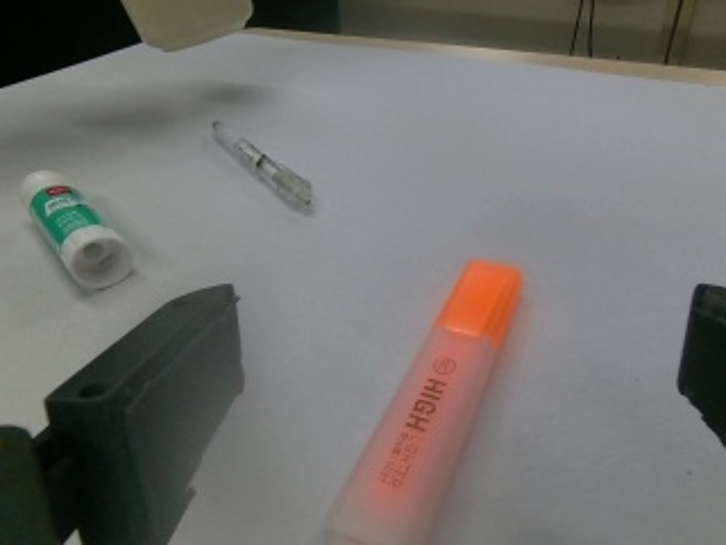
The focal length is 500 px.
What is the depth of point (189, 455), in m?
0.071
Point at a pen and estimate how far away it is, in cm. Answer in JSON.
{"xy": [266, 166], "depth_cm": 28.3}
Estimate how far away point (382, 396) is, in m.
0.166
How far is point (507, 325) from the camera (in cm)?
17.5
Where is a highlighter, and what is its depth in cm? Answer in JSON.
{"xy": [434, 398], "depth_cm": 14.6}
